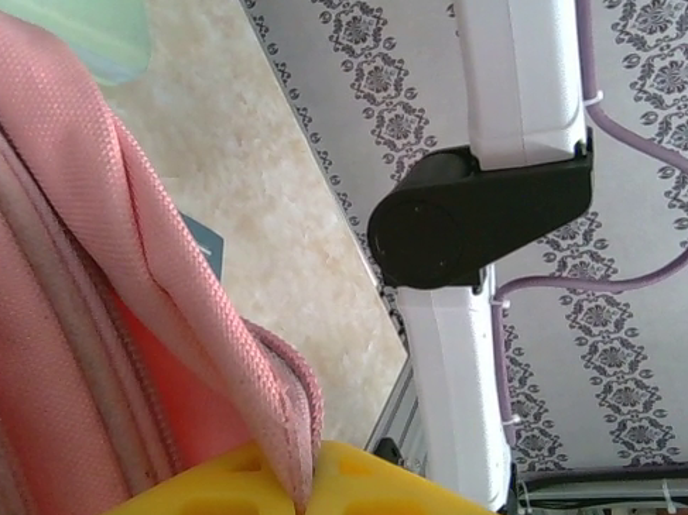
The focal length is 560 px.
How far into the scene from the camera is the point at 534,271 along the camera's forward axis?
2.249ft

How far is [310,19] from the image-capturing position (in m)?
0.65

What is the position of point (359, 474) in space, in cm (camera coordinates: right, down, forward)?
(0.2, 3.1, 7.8)

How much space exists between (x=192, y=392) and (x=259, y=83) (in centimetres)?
52.0

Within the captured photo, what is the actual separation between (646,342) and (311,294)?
413 mm

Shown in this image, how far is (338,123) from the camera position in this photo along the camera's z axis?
0.69 m

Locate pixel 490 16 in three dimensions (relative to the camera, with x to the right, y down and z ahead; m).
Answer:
(0.072, -0.119, 0.281)

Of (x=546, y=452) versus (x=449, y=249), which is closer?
(x=449, y=249)

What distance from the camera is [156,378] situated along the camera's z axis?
97 mm

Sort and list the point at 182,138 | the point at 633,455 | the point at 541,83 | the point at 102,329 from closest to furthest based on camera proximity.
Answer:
1. the point at 102,329
2. the point at 541,83
3. the point at 182,138
4. the point at 633,455

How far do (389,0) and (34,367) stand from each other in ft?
2.00

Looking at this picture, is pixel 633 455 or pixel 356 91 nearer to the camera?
pixel 356 91

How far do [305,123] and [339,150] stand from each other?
0.180 ft

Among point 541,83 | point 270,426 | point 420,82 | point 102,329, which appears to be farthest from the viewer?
point 420,82

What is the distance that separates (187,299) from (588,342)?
27.70 inches

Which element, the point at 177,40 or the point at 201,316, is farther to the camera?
the point at 177,40

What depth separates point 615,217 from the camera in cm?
62.9

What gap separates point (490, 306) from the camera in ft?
1.25

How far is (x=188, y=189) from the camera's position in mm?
436

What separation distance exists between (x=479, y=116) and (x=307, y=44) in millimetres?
417

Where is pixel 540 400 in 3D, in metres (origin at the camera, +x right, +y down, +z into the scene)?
(0.261, 0.191, 0.761)

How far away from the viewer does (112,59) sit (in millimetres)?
358

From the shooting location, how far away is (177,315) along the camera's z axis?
88 millimetres
